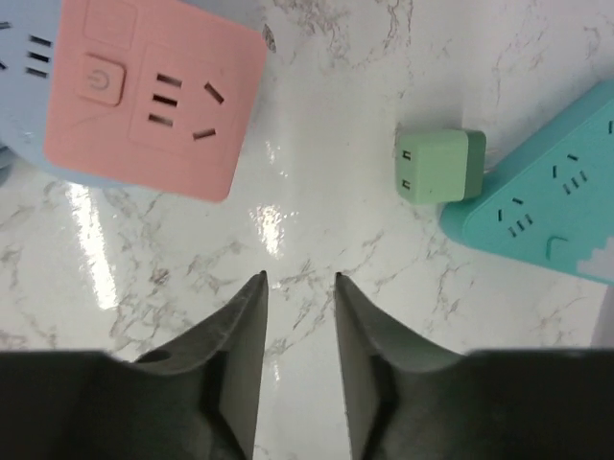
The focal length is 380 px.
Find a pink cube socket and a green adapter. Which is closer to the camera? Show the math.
Pink cube socket: at (154, 96), depth ≈ 11.8 cm
Green adapter: at (436, 166), depth ≈ 21.5 cm
Depths: 11.8 < 21.5
Closer to the camera: pink cube socket
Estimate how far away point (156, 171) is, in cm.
12.6
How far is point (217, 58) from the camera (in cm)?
12.0
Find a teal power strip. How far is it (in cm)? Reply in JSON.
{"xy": [552, 192], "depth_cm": 22.9}
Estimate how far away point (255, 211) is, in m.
0.230
